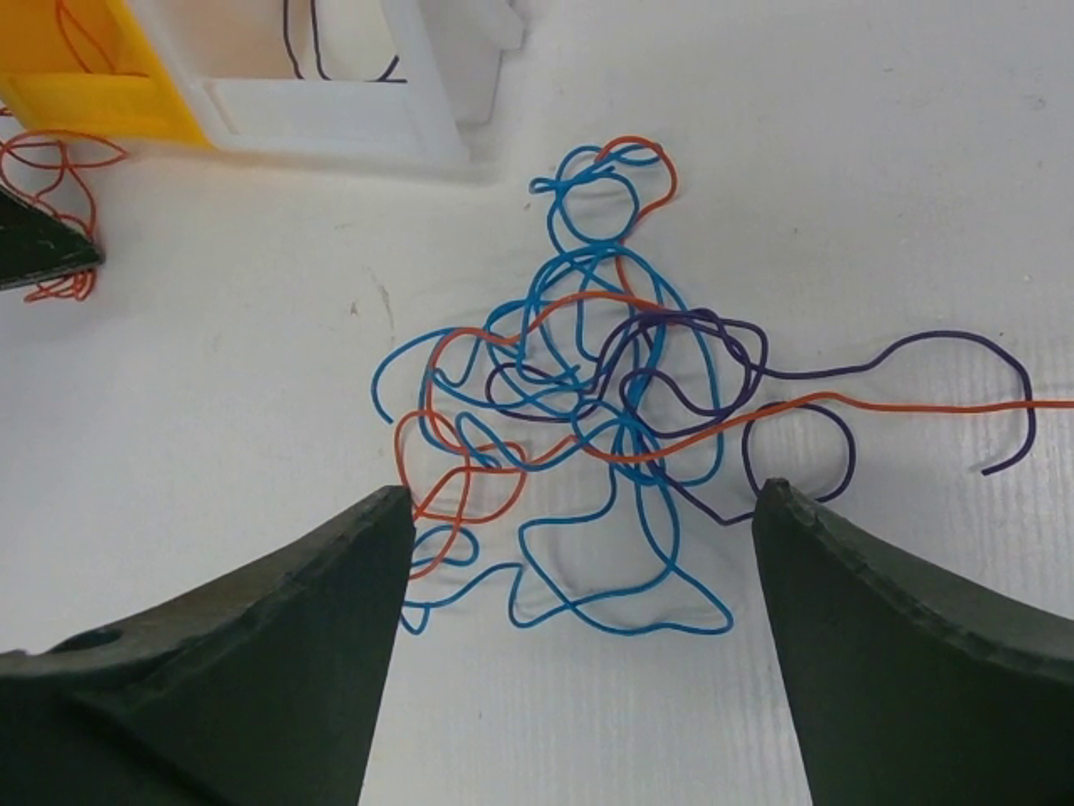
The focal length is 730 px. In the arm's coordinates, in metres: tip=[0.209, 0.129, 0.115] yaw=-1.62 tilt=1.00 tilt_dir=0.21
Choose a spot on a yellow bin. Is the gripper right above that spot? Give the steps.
Yellow bin: pixel (61, 54)
Going straight down, the gripper lands at: (701, 482)
Offset right in the image: about -0.290 m
Offset up in the image: about 0.197 m
Image right, in the arm's axes = (cos(yaw), sin(yaw)) = (cos(-1.62), sin(-1.62)) = (-0.049, -0.999)
Image up, in the arm's axes = (-sin(yaw), cos(yaw)) = (0.999, -0.049)
Move = offset right * image right + offset up * image up = -0.290 * (-0.049, -0.999) + 0.197 * (0.999, -0.049) = (0.211, 0.280) m
Goal = tip + move = (0.209, 0.129) + (0.211, 0.280) = (0.420, 0.409) m
Distance to move = sqrt(0.211^2 + 0.280^2) = 0.351 m
Lined up (within 0.02 m)? 0.351 >= 0.02, so no
